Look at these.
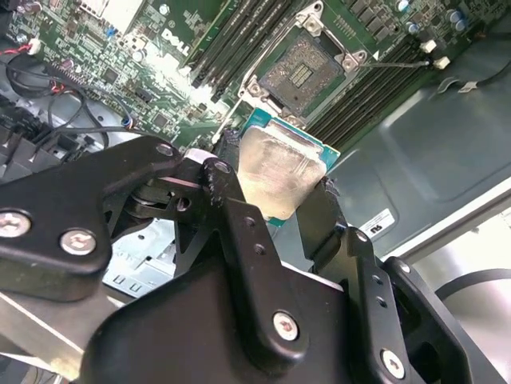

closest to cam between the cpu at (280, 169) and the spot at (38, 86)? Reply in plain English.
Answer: Pretty sure it's the cpu at (280, 169).
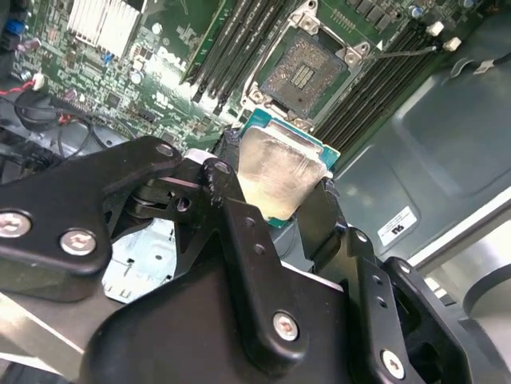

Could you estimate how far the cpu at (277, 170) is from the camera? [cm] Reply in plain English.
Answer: I'd estimate 14.5 centimetres.
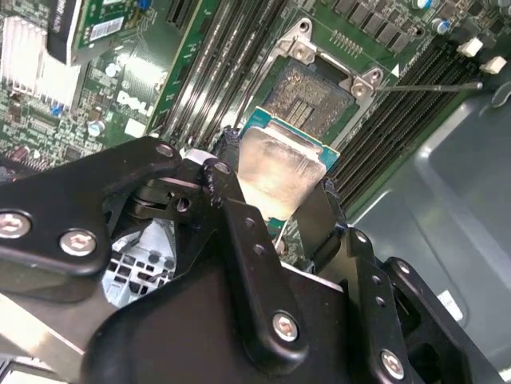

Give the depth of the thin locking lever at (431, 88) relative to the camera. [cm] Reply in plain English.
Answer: I'd say 15.9 centimetres.
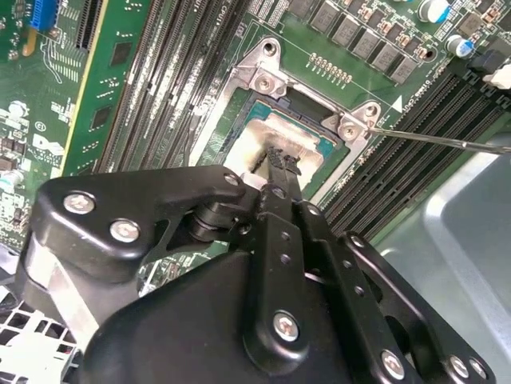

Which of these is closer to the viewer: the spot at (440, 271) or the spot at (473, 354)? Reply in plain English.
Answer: It's the spot at (473, 354).
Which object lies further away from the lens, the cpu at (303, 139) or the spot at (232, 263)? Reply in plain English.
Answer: It's the cpu at (303, 139).
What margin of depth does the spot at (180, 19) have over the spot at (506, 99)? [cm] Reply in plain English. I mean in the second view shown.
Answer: Roughly 4.9 centimetres.
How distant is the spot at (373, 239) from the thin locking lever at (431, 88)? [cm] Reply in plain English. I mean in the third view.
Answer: Around 11.8 centimetres.
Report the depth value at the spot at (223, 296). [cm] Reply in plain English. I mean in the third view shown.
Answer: It's about 6.9 centimetres away.
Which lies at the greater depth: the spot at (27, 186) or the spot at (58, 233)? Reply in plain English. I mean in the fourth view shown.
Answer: the spot at (27, 186)
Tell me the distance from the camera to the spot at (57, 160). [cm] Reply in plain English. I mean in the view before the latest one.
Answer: Its depth is about 24.4 centimetres.
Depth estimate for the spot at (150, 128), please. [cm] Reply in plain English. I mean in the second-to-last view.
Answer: I'd estimate 19.6 centimetres.
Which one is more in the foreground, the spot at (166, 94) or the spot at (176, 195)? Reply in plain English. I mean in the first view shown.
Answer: The spot at (176, 195) sits closer.
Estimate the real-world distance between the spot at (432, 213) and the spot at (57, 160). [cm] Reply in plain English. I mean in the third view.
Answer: They're about 27.2 centimetres apart.
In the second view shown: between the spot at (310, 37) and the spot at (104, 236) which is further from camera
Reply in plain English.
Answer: It would be the spot at (310, 37).
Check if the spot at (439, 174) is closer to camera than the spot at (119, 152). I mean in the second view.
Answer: No.
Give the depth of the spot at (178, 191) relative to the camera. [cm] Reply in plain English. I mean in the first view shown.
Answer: Its depth is about 10.4 centimetres.
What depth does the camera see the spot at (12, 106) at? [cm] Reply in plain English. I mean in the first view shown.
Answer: Depth: 24.1 centimetres.
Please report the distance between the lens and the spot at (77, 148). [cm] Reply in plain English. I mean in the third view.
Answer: The depth is 23.7 centimetres.
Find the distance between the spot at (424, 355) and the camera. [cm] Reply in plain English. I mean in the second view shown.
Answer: That's 9.1 centimetres.
